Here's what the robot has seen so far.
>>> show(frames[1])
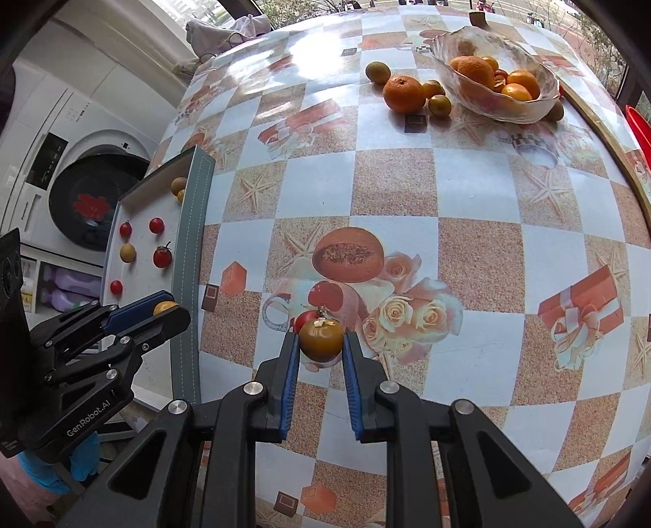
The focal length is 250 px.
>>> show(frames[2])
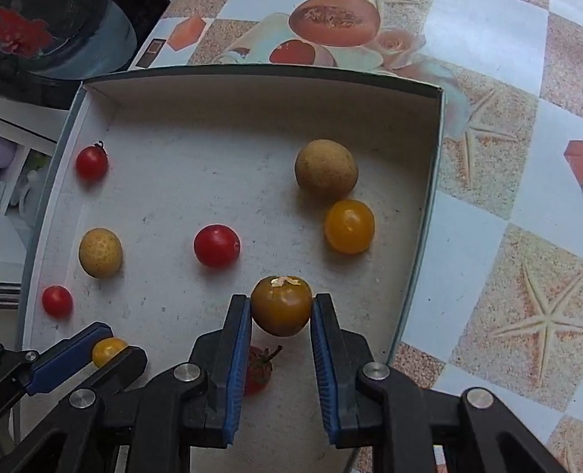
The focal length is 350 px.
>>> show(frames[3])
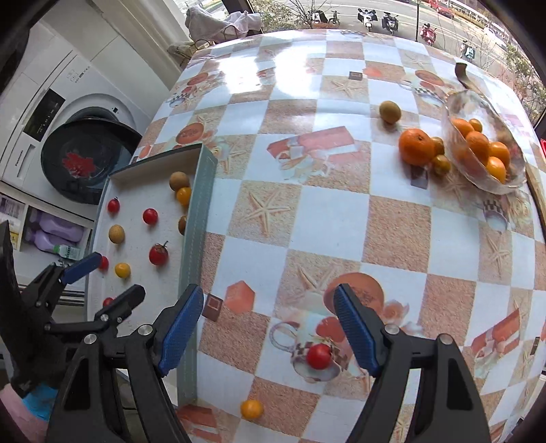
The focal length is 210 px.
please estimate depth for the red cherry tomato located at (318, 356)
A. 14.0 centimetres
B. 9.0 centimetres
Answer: A. 14.0 centimetres
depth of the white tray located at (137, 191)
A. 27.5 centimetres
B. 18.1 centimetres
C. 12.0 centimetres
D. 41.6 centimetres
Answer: A. 27.5 centimetres
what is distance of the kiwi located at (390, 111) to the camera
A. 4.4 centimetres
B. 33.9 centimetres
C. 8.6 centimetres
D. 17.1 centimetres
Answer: D. 17.1 centimetres
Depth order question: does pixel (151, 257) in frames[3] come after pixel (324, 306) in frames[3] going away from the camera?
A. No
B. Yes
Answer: B. Yes
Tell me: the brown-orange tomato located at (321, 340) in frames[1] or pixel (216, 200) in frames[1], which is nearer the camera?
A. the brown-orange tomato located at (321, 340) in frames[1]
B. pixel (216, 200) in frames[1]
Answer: A. the brown-orange tomato located at (321, 340) in frames[1]
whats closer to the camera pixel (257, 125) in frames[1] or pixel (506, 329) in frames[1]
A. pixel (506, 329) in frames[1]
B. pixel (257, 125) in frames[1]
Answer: A. pixel (506, 329) in frames[1]
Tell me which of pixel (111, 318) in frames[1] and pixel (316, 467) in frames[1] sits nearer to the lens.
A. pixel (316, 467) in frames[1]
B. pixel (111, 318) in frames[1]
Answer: B. pixel (111, 318) in frames[1]
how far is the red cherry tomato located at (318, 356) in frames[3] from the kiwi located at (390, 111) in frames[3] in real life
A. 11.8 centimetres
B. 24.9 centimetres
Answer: B. 24.9 centimetres
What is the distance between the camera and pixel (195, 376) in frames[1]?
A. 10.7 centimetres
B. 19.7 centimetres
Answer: B. 19.7 centimetres
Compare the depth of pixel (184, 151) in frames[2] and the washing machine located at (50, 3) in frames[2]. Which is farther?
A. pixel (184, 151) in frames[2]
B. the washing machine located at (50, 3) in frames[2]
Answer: B. the washing machine located at (50, 3) in frames[2]
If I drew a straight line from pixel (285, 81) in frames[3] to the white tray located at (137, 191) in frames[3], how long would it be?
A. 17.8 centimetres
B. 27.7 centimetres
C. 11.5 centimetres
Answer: B. 27.7 centimetres
